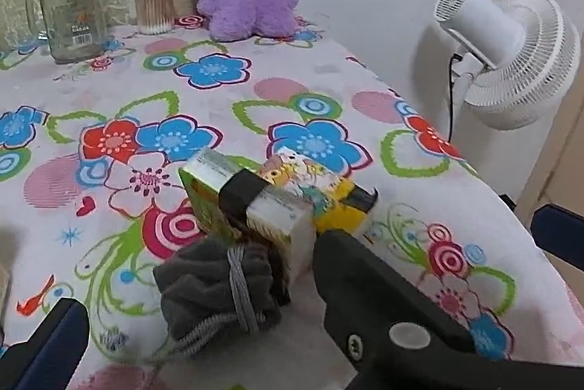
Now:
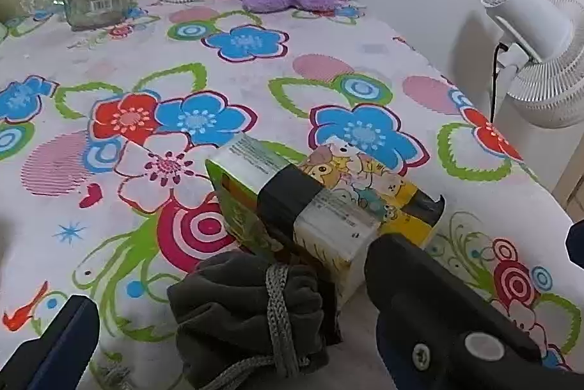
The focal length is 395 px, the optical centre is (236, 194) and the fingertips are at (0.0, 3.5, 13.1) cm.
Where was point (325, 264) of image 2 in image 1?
[272, 241]
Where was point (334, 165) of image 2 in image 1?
[284, 170]
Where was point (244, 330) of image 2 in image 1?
[212, 293]
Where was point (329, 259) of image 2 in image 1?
[274, 235]
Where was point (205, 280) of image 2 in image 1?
[180, 259]
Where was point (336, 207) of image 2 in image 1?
[279, 198]
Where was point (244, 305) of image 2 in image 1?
[211, 275]
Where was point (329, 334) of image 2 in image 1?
[280, 296]
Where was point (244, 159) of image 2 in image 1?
[208, 167]
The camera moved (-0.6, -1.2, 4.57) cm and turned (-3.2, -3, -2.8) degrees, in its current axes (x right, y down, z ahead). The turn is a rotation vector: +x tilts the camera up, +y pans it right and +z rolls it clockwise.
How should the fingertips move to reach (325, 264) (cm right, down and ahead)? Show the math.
Same point in image 1: (272, 241)
Lens distortion: small
With the camera's turn undone = (272, 241) rotated by (3.2, 3, 2.8) degrees = (291, 221)
Parallax in y = 221 − 264 = -43 px
Pixels from centre = 221 − 194 = 27 px
Depth = (focal length × move down − pixels from centre × move ahead) / parallax = (395 × (-1.2) − 27 × 4.57) / (-43) = (-474 − 123.39) / (-43) = -597.39 / (-43) = 13.9 cm
Right of the camera ≈ 3.2 cm
Down from the camera ≈ 2.6 cm
From the fingertips = (right, down, depth) − fingertips = (3.2, 2.6, 13.9) − (0.0, 3.5, 13.1) = (3.2, -0.9, 0.8) cm
Between the fingers? maybe
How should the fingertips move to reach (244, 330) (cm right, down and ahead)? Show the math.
Same point in image 1: (212, 293)
Lens distortion: small
With the camera's turn undone = (212, 293) rotated by (3.2, 3, 2.8) degrees = (229, 269)
Parallax in y = 269 − 330 = -61 px
Pixels from centre = 269 − 194 = 75 px
Depth = (focal length × move down − pixels from centre × move ahead) / parallax = (395 × (-1.2) − 75 × 4.57) / (-61) = (-474 − 342.75) / (-61) = -816.75 / (-61) = 13.4 cm
Right of the camera ≈ 0.3 cm
Down from the camera ≈ 4.8 cm
From the fingertips = (right, down, depth) − fingertips = (0.3, 4.8, 13.4) − (0.0, 3.5, 13.1) = (0.3, 1.3, 0.3) cm
Between the fingers? maybe
